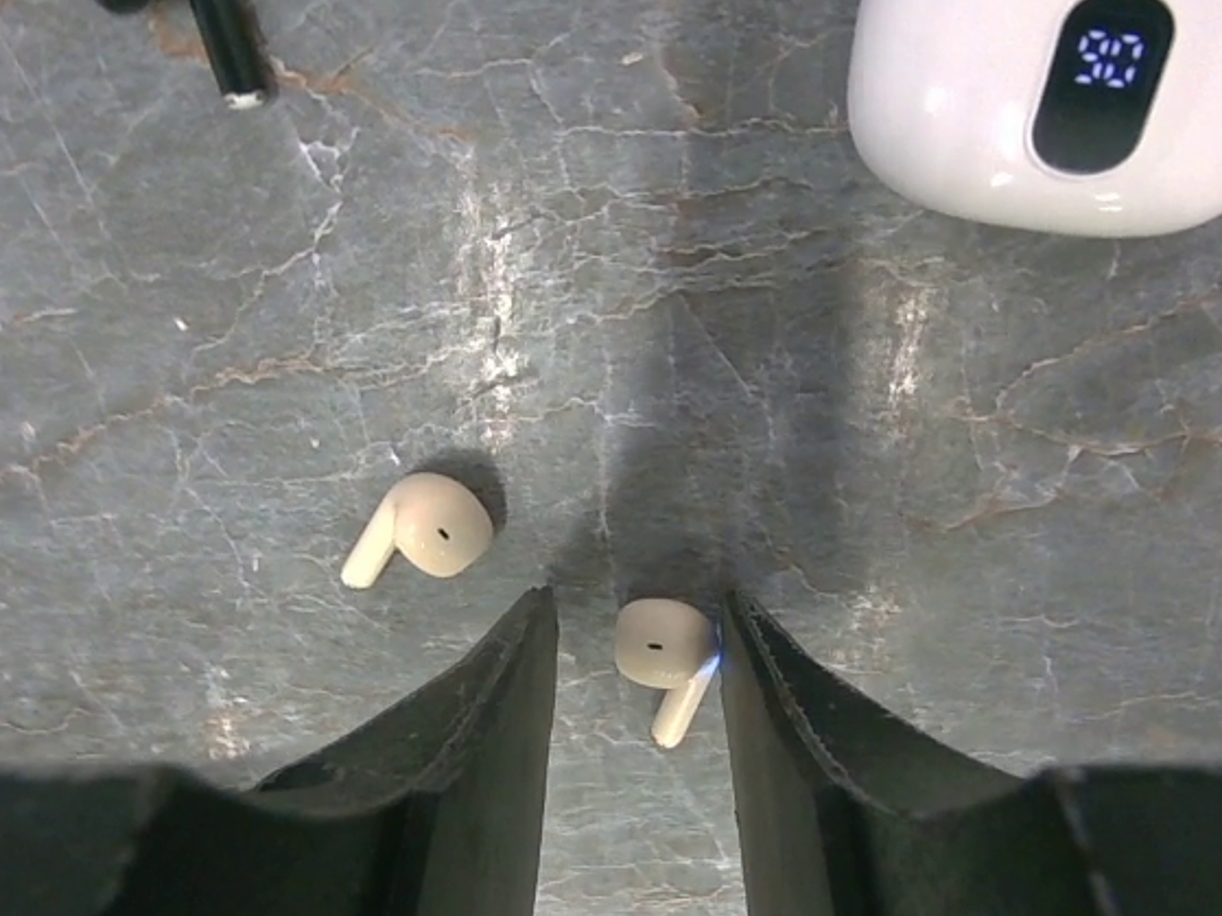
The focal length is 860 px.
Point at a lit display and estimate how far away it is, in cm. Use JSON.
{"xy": [1081, 86], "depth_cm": 9.6}
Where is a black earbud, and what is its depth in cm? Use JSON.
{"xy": [217, 22], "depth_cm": 12.1}
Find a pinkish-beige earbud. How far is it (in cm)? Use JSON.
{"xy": [663, 656], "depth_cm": 14.8}
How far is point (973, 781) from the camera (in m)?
0.07
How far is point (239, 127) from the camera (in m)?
0.13
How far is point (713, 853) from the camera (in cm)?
17.3
